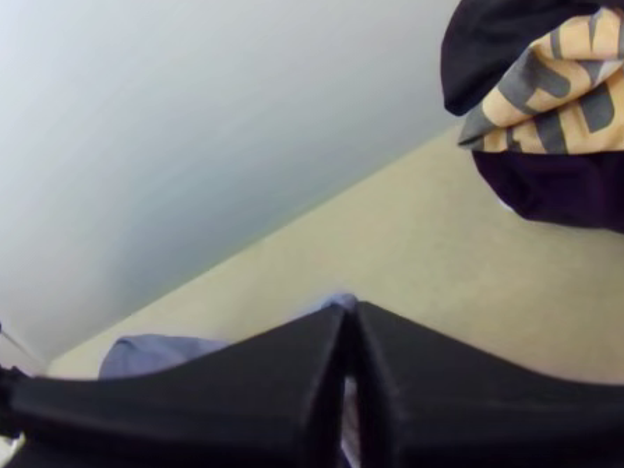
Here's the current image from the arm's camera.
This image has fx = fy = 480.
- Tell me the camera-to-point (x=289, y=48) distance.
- ~21.3 inches
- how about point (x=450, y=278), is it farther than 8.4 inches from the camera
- yes
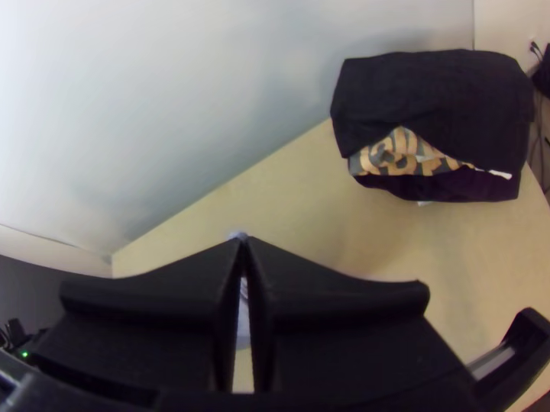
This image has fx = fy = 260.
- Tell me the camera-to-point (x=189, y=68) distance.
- ~18.0 inches
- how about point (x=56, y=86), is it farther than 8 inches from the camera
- yes
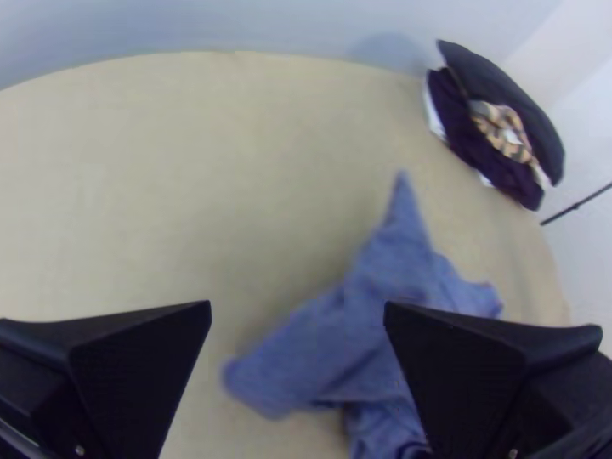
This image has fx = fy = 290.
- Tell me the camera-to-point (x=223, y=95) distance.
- ~11.7 inches
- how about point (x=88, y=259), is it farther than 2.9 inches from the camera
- yes
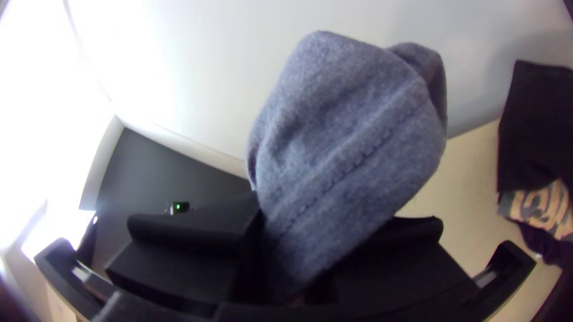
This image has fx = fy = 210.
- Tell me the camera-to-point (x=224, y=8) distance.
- ~13.4 inches
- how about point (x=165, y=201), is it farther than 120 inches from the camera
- no
